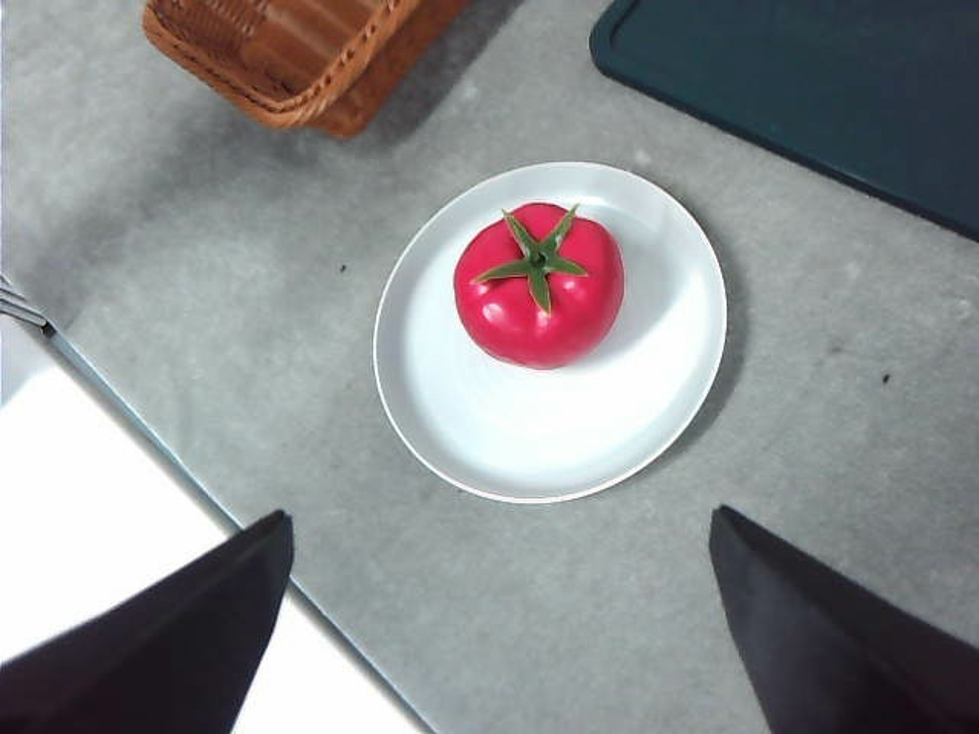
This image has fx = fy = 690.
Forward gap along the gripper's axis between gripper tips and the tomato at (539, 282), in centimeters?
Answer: 19.5 cm
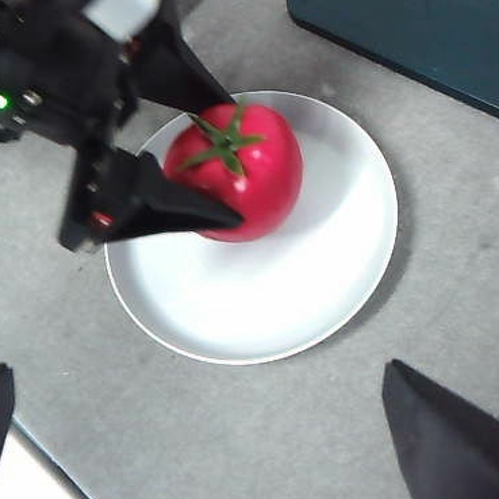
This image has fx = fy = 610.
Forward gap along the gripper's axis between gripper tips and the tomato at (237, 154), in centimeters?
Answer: 20.8 cm
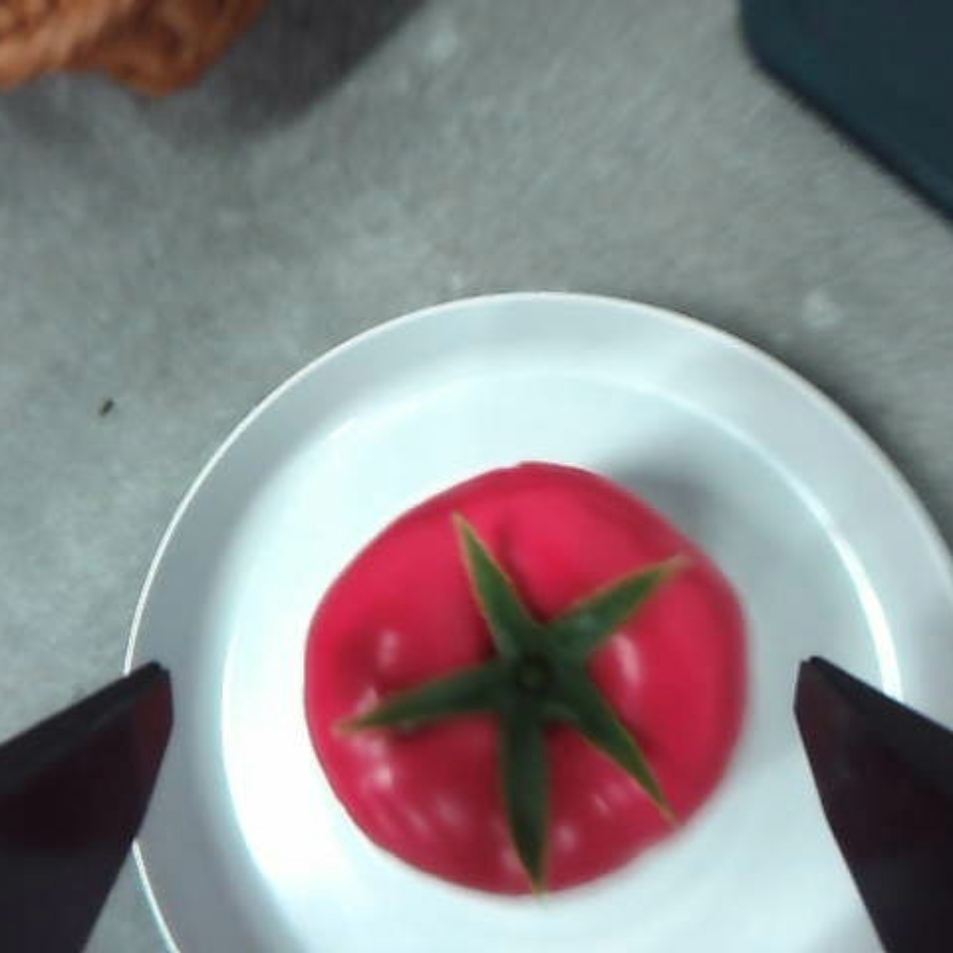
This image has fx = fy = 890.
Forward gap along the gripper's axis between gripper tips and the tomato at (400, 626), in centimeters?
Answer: 2.9 cm
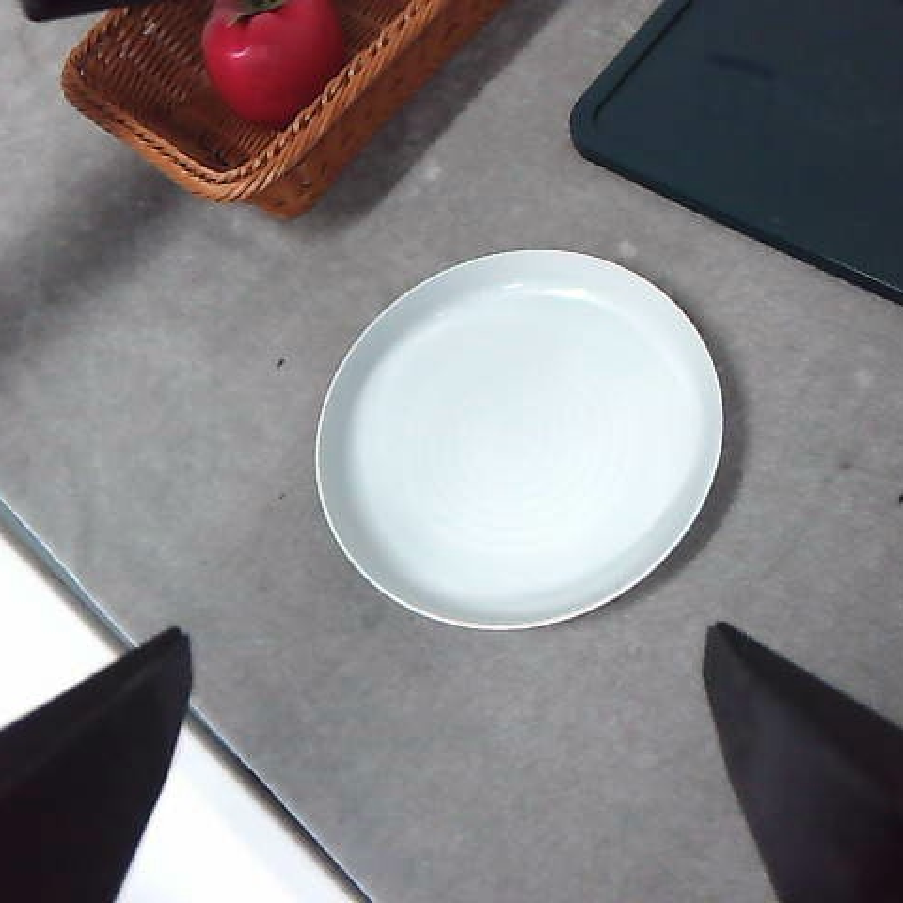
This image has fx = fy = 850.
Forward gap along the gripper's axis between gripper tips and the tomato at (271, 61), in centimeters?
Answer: 40.5 cm
